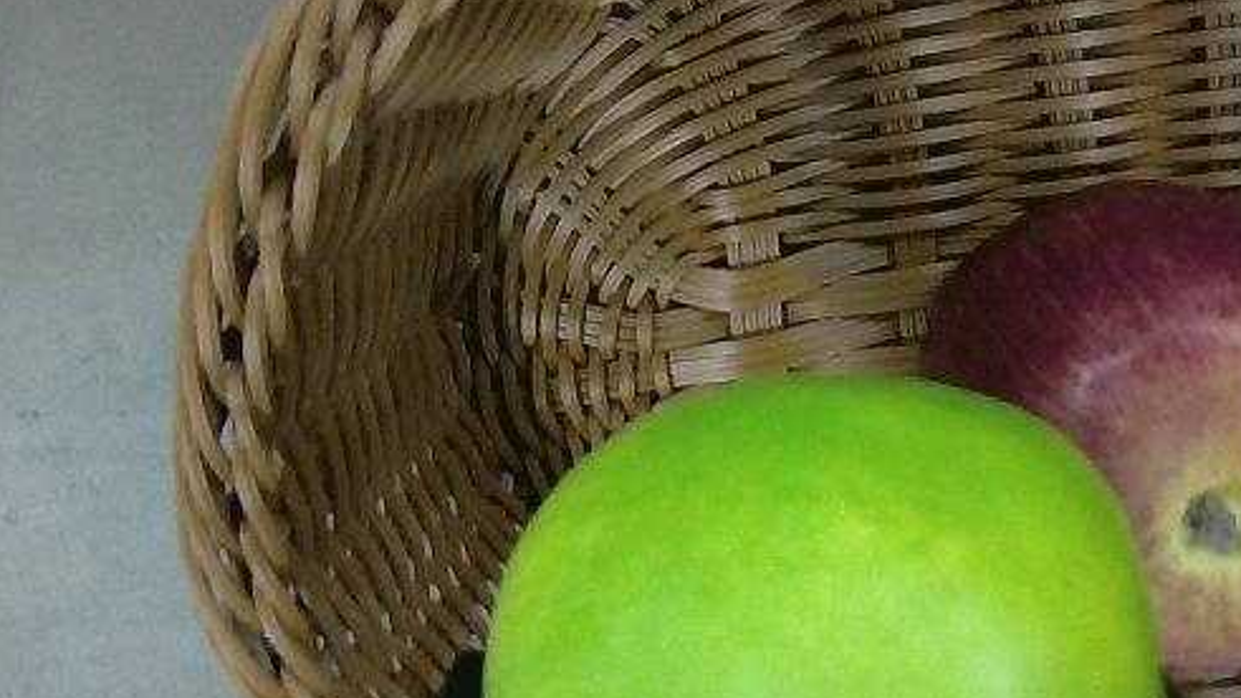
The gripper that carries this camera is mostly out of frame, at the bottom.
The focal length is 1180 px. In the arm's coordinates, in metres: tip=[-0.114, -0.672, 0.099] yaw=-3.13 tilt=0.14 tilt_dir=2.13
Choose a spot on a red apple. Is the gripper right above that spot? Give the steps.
Red apple: at (1222, 370)
Going straight down, the gripper lands at: (732, 440)
Offset right in the picture ≈ 0.066 m
Offset up in the picture ≈ 0.037 m
Picture right, in the arm's axes = (cos(yaw), sin(yaw)) = (cos(-3.13), sin(-3.13)) = (-1.000, -0.012)
Picture up, in the arm's axes = (-sin(yaw), cos(yaw)) = (0.012, -1.000)
Move = offset right × picture right + offset up × picture up = 0.066 × (-1.000, -0.012) + 0.037 × (0.012, -1.000) = (-0.066, -0.038) m
Target = tip + move = (-0.114, -0.672) + (-0.066, -0.038) = (-0.180, -0.710) m
Distance to move = √((-0.066)² + (-0.038)²) = 0.076 m
Lined up (within 0.02 m)? 0.076 ≥ 0.02, so no
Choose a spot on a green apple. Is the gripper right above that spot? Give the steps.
Green apple: at (822, 623)
Going straight down, the gripper lands at: (732, 440)
Offset right in the picture ≈ -0.003 m
Offset up in the picture ≈ 0.031 m, ignoring height (the point only appears below the landing spot because of the viewpoint)
Picture right, in the arm's axes = (cos(yaw), sin(yaw)) = (cos(-3.13), sin(-3.13)) = (-1.000, -0.012)
Picture up, in the arm's axes = (-sin(yaw), cos(yaw)) = (0.012, -1.000)
Move = offset right × picture right + offset up × picture up = -0.003 × (-1.000, -0.012) + 0.031 × (0.012, -1.000) = (0.003, -0.031) m
Target = tip + move = (-0.114, -0.672) + (0.003, -0.031) = (-0.111, -0.703) m
Distance to move = √(0.003² + (-0.031)²) = 0.031 m
Lined up (within 0.02 m)? 0.031 ≥ 0.02, so no
